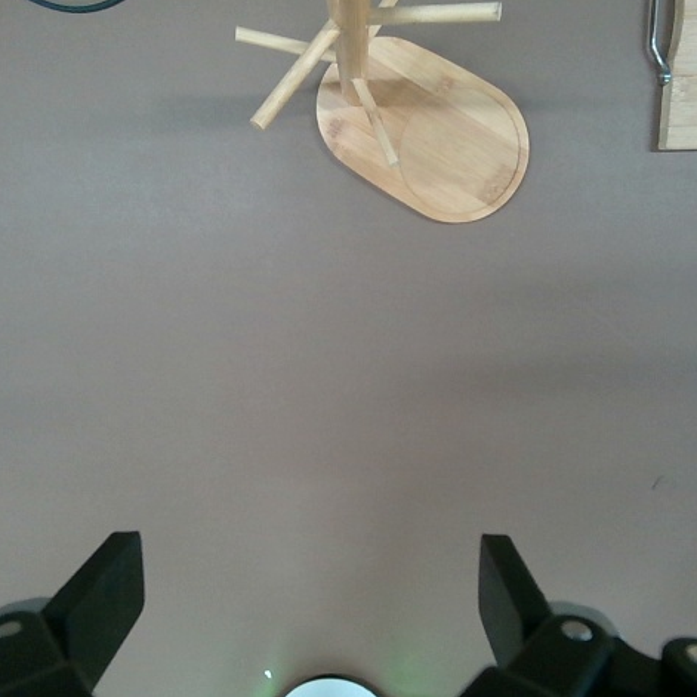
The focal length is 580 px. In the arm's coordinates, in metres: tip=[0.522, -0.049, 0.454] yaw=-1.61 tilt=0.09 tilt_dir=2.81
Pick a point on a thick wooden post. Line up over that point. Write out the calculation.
Thick wooden post: pixel (349, 19)
Going straight down, the gripper lands at: (348, 332)
Gap right in the image ≈ 0.010 m
Gap up in the image ≈ 0.218 m
Image right, in the arm's axes = (cos(yaw), sin(yaw)) = (cos(-1.61), sin(-1.61)) = (-0.039, -0.999)
Image up, in the arm's axes = (-sin(yaw), cos(yaw)) = (0.999, -0.039)
Move = gap right × image right + gap up × image up = 0.010 × (-0.039, -0.999) + 0.218 × (0.999, -0.039) = (0.217, -0.018) m
Target = tip + move = (0.522, -0.049) + (0.217, -0.018) = (0.739, -0.067) m
Distance to move = √(0.217² + (-0.018)²) = 0.218 m
Lined up to begin with (within 0.02 m)? 0.218 ≥ 0.02, so no
